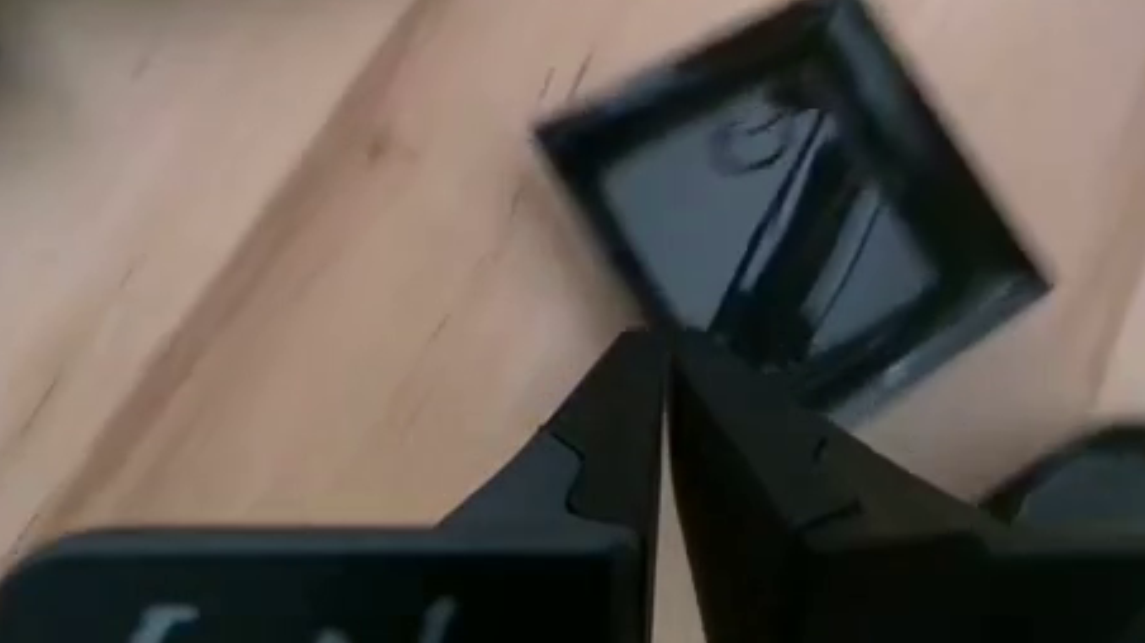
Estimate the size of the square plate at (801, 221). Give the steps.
True size ≈ 6.5 cm
Edges: (688, 54), (905, 385)
Size in pixels = √((905 − 688)² + (385 − 54)²) = 396 px
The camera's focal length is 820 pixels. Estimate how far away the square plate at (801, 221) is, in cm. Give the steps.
Depth = focal length × true size ÷ size in pixels = 820 × 6.5 ÷ 396 = 13.5 cm
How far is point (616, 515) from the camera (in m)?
0.060
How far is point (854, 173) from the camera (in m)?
0.142
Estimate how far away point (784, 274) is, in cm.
13.7
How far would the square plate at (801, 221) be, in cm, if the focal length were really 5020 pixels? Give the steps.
Depth = focal length × true size ÷ size in pixels = 5020 × 6.5 ÷ 396 = 82.4 cm
